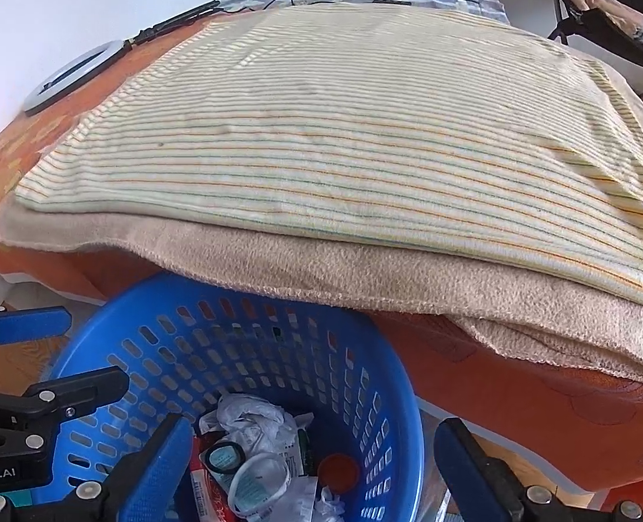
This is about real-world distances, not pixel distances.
Pixel (393, 245) lies at a distance from pixel (200, 208) of about 99 millimeters.
From the viewpoint of this photo, pixel (16, 340) is 143 millimeters away.
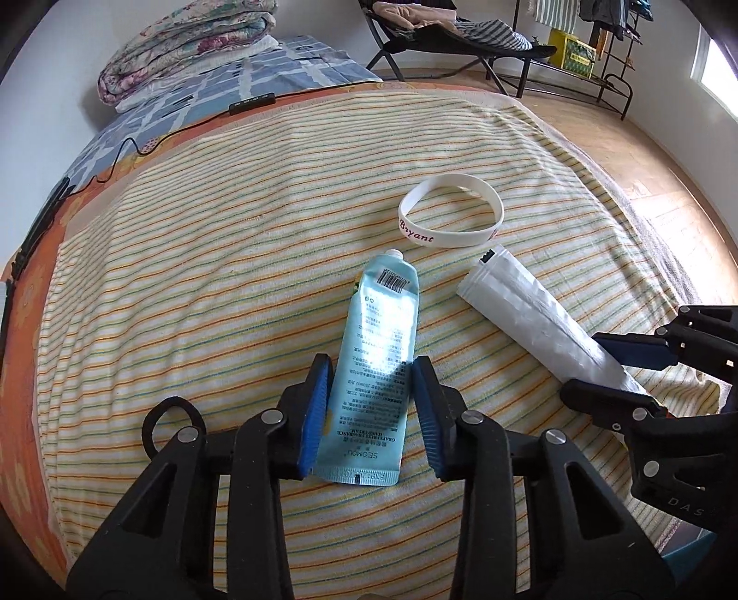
Pixel (341, 285) lies at a distance from pixel (397, 494) of about 100 millimeters.
From the viewpoint of this photo, pixel (464, 361) is 122 millimeters away.
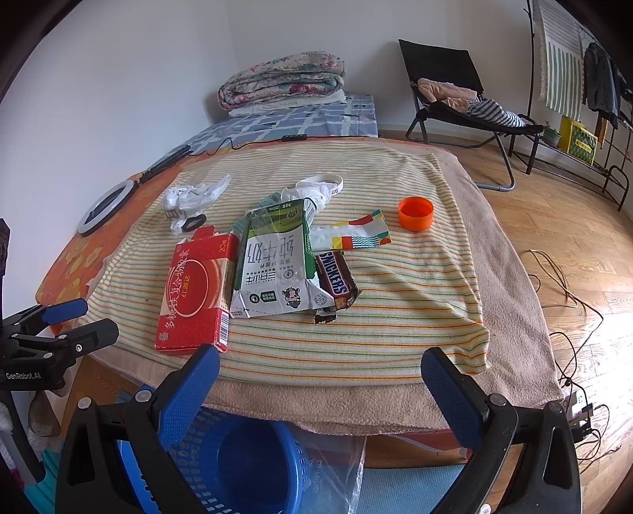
Pixel (341, 103) lies at a distance from pixel (431, 182) of about 1046 millimeters.
From the viewpoint of this photo, pixel (377, 409) is 159 millimeters away.
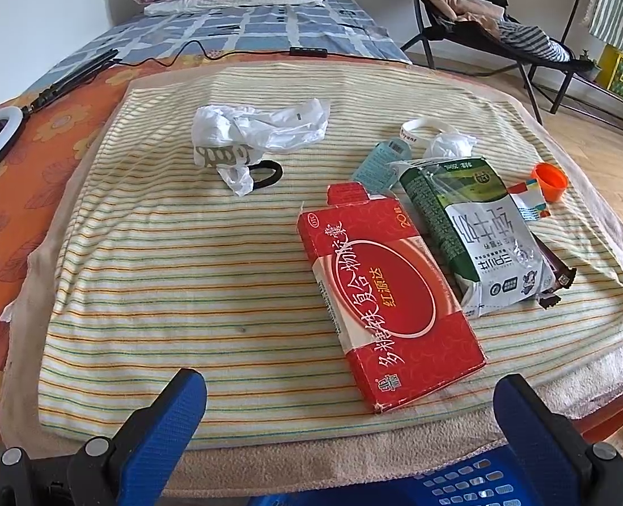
Pixel (361, 355) lies at a distance from pixel (88, 246) of about 215 millimeters.
From the viewpoint of this photo, pixel (101, 71) is 513 millimeters away.
